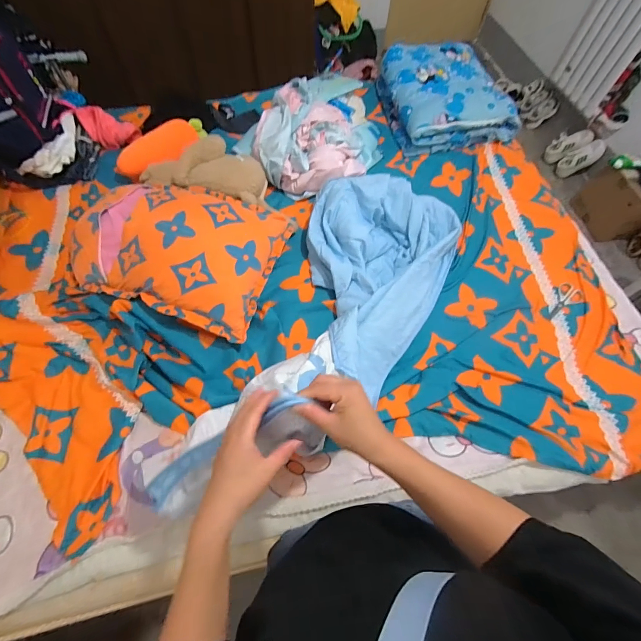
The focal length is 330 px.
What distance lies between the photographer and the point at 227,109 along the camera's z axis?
1.477m

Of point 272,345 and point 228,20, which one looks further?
point 228,20

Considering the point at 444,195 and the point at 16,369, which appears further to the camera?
the point at 444,195

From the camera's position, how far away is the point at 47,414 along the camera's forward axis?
2.960 feet

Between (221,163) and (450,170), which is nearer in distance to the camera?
(221,163)

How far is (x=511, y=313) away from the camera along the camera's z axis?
107.5 cm

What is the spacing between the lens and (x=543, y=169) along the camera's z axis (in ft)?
7.453

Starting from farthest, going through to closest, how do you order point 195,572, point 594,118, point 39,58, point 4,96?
point 594,118
point 39,58
point 4,96
point 195,572

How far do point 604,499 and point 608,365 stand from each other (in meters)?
0.727

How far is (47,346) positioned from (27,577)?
57.3 cm

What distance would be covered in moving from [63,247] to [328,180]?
0.971 meters

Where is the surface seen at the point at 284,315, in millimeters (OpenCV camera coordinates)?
(-112, -17, 1037)

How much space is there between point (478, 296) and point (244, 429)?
38.56 inches

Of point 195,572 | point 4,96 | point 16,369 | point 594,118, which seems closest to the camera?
point 195,572

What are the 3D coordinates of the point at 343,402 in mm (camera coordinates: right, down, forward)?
(26, 93, 373)

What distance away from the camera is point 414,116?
1.334 metres

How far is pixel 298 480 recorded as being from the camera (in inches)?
32.45

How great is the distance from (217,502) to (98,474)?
67.8 cm

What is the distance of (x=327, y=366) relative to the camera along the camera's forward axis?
0.834 metres

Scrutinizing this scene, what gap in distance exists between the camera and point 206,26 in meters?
2.027

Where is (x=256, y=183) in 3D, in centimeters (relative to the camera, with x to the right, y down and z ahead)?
(-21.2, -45.7, 110.0)

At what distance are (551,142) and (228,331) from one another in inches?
99.27

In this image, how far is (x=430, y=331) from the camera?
1.029 meters
